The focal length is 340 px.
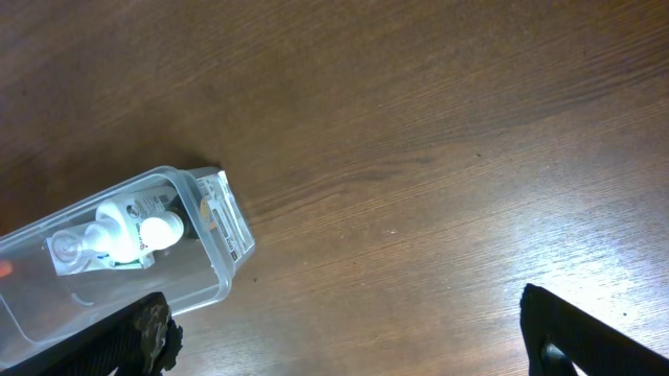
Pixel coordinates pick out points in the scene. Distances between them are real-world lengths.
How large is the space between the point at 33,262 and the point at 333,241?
0.426 meters

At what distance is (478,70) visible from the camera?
12.87 inches

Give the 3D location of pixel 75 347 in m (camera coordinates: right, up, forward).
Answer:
(-0.051, -0.032, 0.067)

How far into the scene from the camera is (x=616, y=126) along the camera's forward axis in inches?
12.47

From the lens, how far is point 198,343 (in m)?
0.447

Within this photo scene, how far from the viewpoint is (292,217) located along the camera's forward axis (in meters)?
0.389

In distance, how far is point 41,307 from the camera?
48.1 centimetres

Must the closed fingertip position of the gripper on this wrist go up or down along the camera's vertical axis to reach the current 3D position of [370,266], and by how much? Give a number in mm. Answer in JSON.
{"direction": "down", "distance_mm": 56}

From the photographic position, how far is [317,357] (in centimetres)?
42.1

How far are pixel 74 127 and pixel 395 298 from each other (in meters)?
0.439

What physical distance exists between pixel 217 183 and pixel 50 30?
27.8cm

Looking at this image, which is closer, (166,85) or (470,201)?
(470,201)

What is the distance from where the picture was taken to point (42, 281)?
471 millimetres

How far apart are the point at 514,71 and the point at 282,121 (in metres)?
0.236

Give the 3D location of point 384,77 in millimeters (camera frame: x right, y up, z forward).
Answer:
(53, 110, 343)

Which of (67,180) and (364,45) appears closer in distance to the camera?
(364,45)

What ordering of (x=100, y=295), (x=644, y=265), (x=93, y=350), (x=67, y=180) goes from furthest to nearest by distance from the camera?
(x=100, y=295) > (x=67, y=180) > (x=644, y=265) > (x=93, y=350)

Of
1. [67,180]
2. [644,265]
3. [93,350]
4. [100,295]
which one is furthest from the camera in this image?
[100,295]

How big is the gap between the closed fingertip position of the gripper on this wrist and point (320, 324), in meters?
0.343

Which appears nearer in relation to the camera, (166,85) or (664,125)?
(664,125)

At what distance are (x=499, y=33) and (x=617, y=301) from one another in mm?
298

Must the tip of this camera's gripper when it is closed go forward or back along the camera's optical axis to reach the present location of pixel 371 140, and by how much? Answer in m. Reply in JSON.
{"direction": "forward", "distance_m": 0.262}

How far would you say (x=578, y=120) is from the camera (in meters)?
0.321

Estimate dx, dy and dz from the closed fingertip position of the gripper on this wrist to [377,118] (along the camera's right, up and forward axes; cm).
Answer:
(4.8, 10.5, 25.7)

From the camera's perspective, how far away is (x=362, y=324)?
40.1 centimetres

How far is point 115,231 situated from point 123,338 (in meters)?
0.277

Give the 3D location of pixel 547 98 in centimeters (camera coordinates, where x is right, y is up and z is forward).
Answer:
(20.6, 8.4, 32.2)
